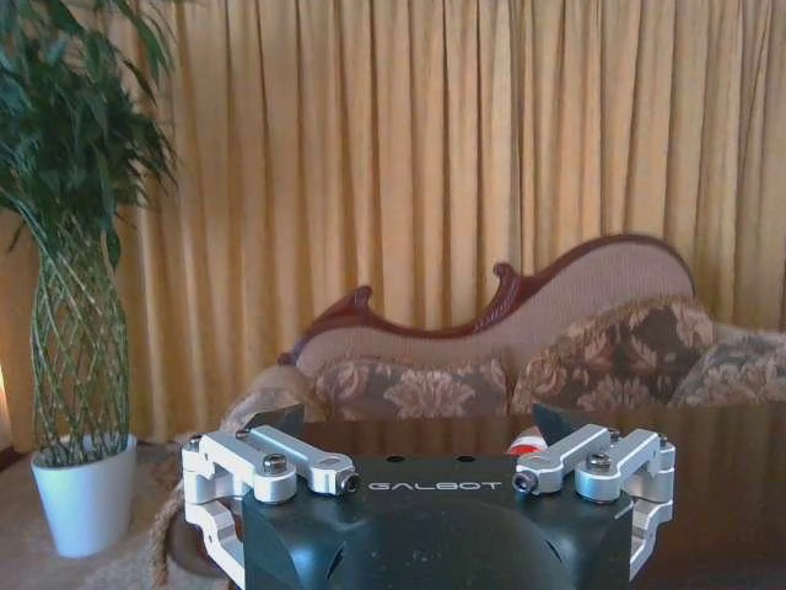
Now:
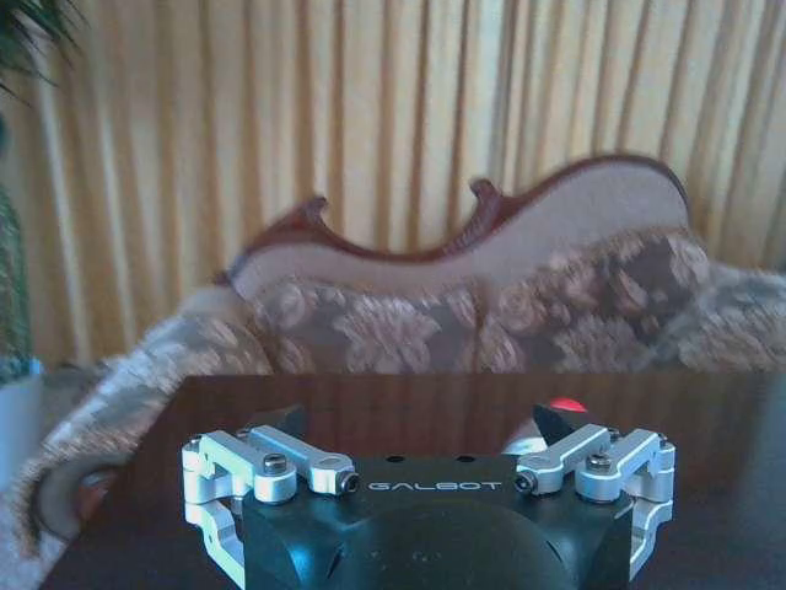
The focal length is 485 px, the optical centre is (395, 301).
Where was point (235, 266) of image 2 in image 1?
[295, 348]
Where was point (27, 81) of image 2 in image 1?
[133, 209]
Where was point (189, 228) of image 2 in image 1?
[252, 317]
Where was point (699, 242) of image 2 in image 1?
[701, 307]
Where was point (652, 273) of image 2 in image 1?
[660, 337]
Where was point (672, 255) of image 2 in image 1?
[675, 320]
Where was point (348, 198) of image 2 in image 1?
[387, 284]
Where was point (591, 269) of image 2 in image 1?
[604, 336]
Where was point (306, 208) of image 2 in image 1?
[353, 296]
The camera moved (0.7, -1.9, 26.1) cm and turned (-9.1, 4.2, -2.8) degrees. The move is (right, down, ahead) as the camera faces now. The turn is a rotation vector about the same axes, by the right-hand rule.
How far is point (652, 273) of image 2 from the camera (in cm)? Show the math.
In image 1: (660, 337)
Lens distortion: small
Without the rotation = (660, 337) rotated by (9.1, -4.2, 2.8) degrees = (615, 272)
Parallax in x = 615 - 652 = -37 px
Pixels from centre = 615 - 395 = 220 px
Depth = (focal length × move right - pixels from centre × move ahead) / parallax = (485 × 0.7 - 220 × 26.1) / (-37) = (339.5 - 5742) / (-37) = -5402.5 / (-37) = 146.0 cm
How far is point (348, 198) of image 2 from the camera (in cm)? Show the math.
In image 1: (387, 284)
Lens distortion: small
Without the rotation = (387, 284) rotated by (9.1, -4.2, 2.8) degrees = (354, 204)
Parallax in x = 354 - 348 = 6 px, too small to triangulate
Depth ≈ 212.6 cm
